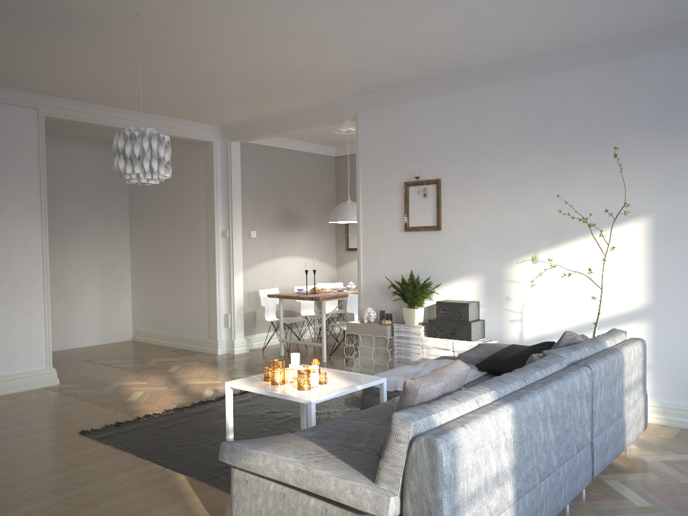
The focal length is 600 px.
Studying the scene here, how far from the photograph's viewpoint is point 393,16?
151 inches

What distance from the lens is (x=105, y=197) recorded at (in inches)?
327

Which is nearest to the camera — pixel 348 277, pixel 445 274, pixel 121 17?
pixel 121 17

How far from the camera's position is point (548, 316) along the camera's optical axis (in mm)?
4814

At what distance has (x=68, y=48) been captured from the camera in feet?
14.2

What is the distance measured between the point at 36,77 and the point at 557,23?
165 inches

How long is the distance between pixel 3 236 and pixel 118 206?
9.95 ft

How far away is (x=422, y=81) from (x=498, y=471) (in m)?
3.99

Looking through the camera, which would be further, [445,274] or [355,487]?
[445,274]

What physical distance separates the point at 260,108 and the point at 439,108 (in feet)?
6.55

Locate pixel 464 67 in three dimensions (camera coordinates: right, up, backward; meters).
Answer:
(1.00, 1.66, -4.96)

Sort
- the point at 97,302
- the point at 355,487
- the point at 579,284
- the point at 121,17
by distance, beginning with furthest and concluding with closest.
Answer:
the point at 97,302 → the point at 579,284 → the point at 121,17 → the point at 355,487

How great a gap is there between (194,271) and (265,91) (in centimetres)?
290

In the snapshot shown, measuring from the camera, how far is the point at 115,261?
27.6 feet

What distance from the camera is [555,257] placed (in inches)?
187

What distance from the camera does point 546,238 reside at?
480 cm

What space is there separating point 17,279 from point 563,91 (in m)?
5.08

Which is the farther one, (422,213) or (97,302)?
(97,302)

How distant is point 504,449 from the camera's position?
2240 mm

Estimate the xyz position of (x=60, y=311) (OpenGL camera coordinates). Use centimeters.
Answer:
(-373, -58, -784)

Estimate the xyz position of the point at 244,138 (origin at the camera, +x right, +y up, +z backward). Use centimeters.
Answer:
(-118, 154, -712)

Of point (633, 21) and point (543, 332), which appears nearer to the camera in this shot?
point (633, 21)

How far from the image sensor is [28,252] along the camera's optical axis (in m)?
5.64
